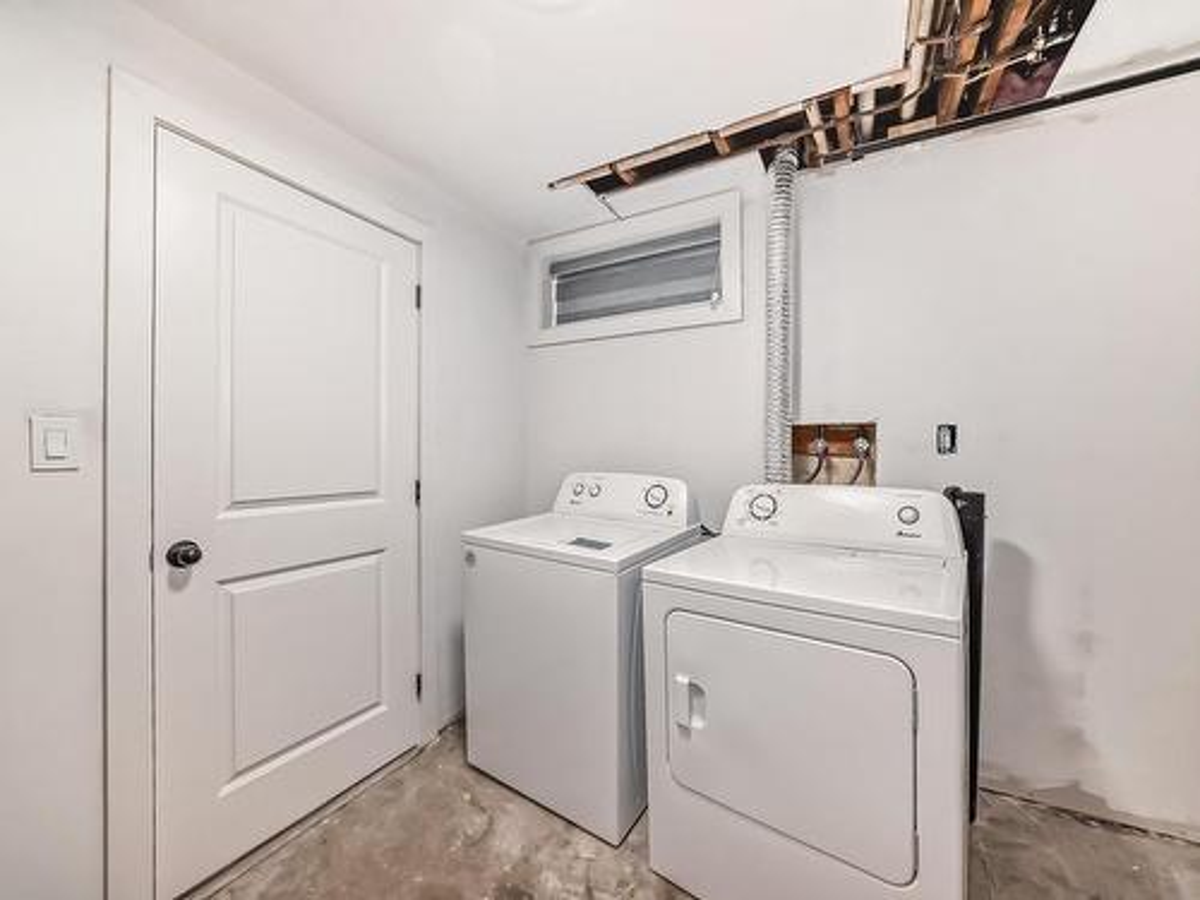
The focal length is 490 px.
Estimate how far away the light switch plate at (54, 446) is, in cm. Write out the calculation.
Opposite edges: (54, 414), (54, 472)
Real size ≈ 12.9 cm
Apparent size = 472 - 414 = 58 px
Distance from the camera = focal length * real size / apparent size = 490 * 12.9 / 58 = 109.0 cm
